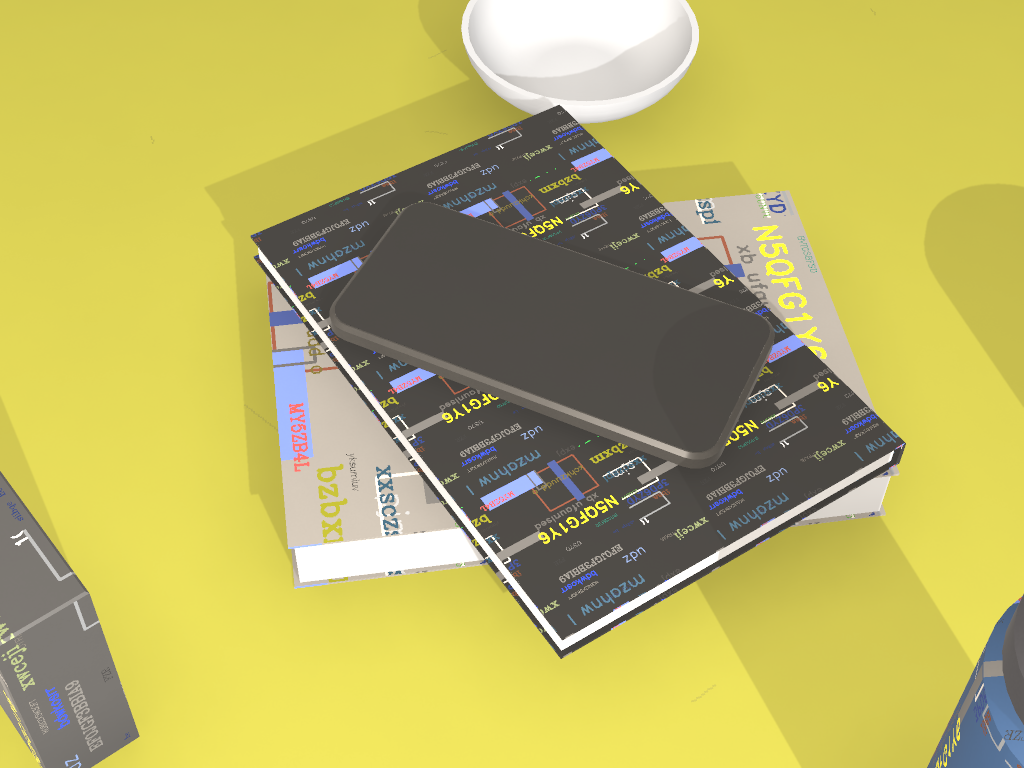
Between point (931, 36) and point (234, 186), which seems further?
point (931, 36)

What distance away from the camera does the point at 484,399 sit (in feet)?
1.799

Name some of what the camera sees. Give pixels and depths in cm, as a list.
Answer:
- bowl [581,53]: 72.3 cm

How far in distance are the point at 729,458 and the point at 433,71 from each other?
10.75 inches

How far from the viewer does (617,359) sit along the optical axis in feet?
1.805

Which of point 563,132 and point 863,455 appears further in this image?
point 563,132

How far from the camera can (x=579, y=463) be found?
0.531 meters

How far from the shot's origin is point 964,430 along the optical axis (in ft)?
1.939

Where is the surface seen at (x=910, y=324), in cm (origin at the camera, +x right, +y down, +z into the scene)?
(15.7, -2.4, 62.5)

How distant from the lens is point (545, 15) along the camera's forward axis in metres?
0.732

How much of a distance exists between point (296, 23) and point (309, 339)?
0.729 ft

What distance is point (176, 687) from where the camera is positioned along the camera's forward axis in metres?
0.517

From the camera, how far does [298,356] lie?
576 millimetres

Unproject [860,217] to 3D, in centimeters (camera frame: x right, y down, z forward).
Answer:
(14.6, -7.0, 66.3)

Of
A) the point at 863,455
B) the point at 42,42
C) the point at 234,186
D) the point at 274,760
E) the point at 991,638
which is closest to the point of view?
the point at 991,638

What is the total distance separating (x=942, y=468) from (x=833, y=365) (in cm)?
5.5

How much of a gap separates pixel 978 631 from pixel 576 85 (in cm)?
30.7

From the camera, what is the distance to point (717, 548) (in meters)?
0.510
